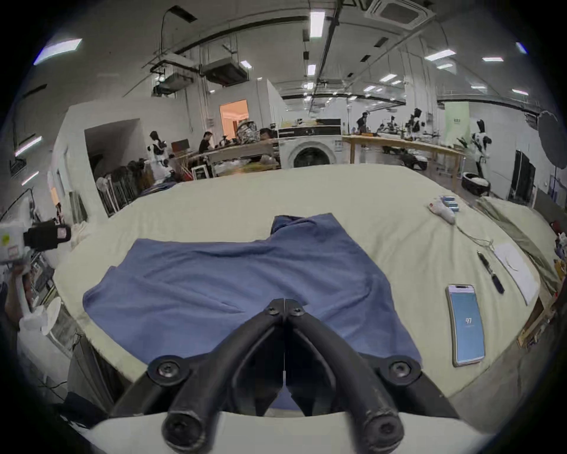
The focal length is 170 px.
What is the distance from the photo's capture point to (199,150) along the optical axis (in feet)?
11.77

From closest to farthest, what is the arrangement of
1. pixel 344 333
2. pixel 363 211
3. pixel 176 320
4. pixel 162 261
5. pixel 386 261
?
pixel 344 333
pixel 176 320
pixel 386 261
pixel 162 261
pixel 363 211

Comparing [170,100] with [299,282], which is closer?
[299,282]

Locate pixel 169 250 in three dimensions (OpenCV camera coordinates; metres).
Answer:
(-0.312, 0.064, 0.387)

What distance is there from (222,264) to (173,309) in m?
0.14

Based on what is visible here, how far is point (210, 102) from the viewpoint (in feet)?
16.39

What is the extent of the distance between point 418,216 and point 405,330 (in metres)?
0.38

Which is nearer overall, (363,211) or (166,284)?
(166,284)

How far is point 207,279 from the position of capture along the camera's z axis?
0.30m

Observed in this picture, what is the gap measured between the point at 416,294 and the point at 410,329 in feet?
0.22

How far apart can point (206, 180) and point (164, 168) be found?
10.514ft

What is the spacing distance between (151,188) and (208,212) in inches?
36.88

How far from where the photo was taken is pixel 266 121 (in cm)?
540.4

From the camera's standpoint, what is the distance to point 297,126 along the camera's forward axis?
133.8 centimetres

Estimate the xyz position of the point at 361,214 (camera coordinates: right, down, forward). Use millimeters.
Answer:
(227, -37, 451)

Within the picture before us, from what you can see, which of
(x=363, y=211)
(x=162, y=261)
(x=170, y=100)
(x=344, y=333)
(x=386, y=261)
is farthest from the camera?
(x=170, y=100)

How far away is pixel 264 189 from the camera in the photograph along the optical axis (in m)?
0.72

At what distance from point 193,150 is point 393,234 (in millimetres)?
6583

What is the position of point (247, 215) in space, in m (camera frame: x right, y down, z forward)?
(-0.116, -0.039, 0.524)

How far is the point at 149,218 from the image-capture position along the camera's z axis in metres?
0.60

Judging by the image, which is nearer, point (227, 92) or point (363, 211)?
point (363, 211)

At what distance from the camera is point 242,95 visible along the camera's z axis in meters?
4.88

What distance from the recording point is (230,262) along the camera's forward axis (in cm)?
33.8
